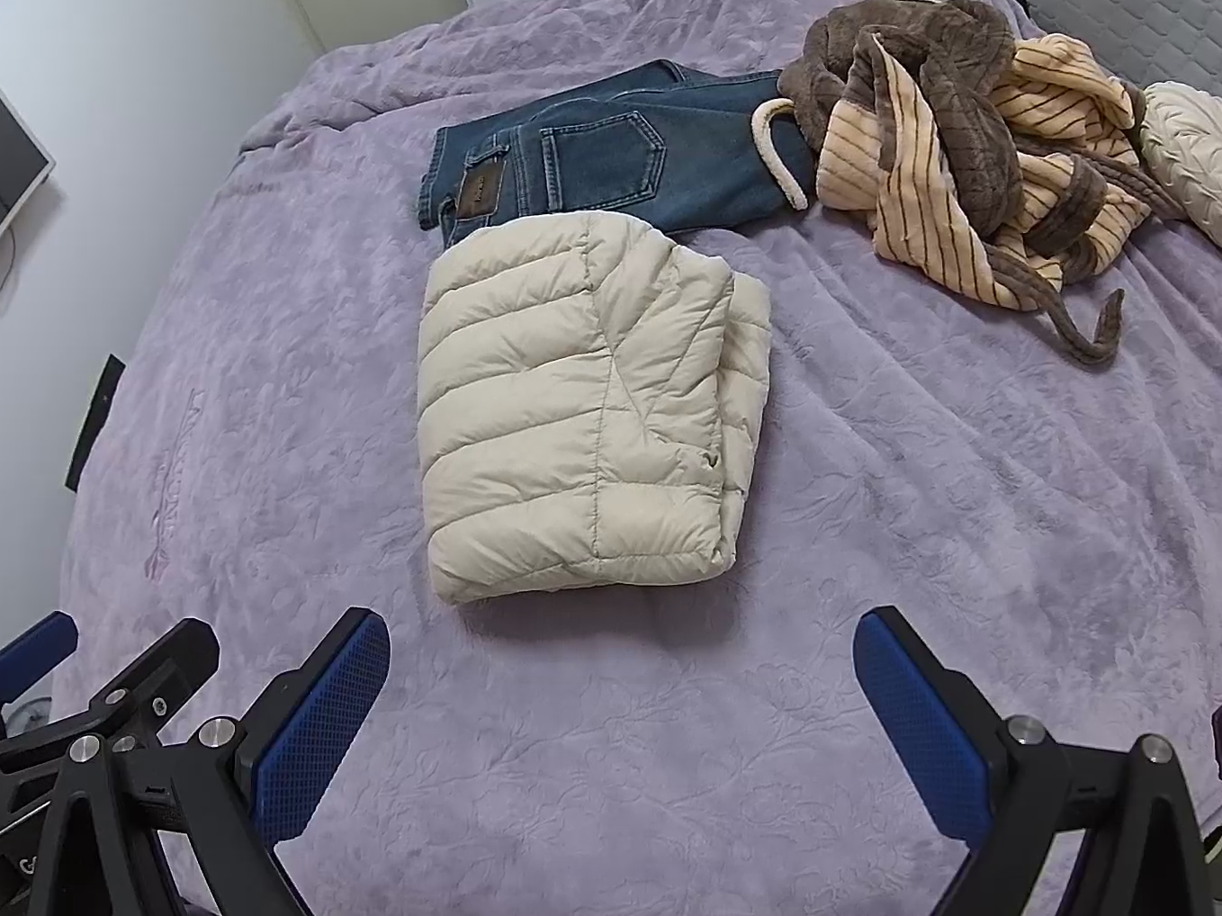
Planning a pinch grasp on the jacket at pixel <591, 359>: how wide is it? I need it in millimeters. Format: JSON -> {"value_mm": 248}
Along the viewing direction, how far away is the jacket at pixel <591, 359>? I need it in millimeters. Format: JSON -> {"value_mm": 357}
